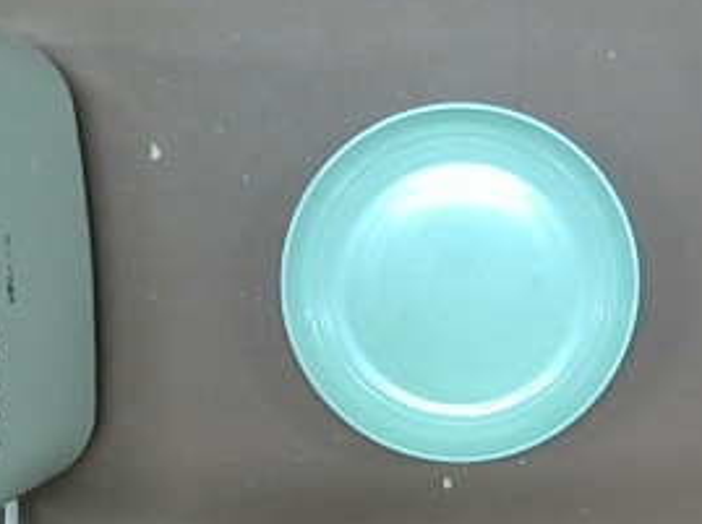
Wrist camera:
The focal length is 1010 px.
The physical width of the mint-green plate comes out to 20 centimetres.
The distance between the lens and the mint-green plate is 58 centimetres.
